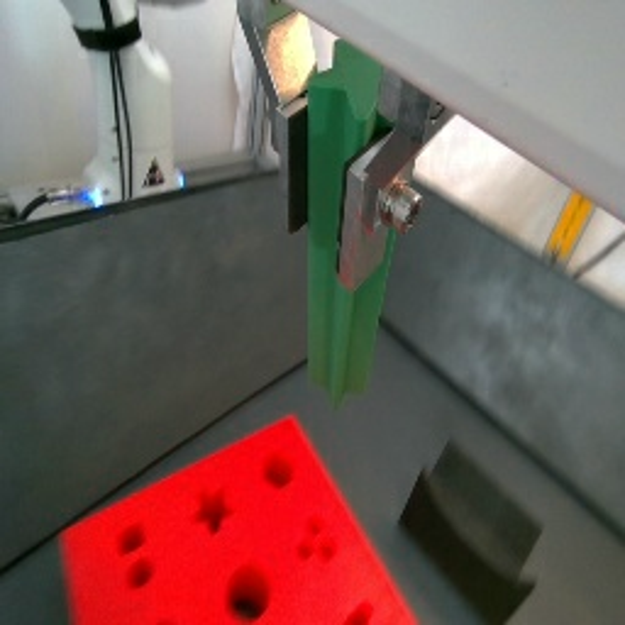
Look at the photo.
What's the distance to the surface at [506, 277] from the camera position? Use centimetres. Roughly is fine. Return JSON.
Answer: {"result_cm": 61}
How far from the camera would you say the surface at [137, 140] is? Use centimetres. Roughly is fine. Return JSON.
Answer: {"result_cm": 56}
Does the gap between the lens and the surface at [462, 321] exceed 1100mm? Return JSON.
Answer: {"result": false}
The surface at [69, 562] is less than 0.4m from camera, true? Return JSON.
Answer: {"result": true}
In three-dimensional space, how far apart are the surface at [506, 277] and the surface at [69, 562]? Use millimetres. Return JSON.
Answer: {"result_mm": 626}
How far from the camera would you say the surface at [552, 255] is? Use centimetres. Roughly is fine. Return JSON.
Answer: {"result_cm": 63}
